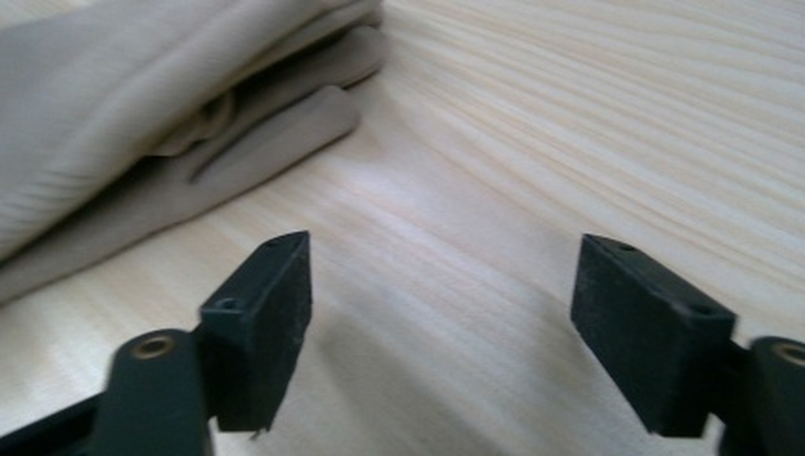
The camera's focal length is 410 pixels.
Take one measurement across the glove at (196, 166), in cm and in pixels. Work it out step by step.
True size ~ 2.6 cm
Endpoints: (171, 127), (219, 202)
Size in pixels = sqrt((219 - 171)**2 + (202 - 127)**2) = 89 px
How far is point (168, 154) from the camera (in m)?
0.13
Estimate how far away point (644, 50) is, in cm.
15.7
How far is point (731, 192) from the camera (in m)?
0.13
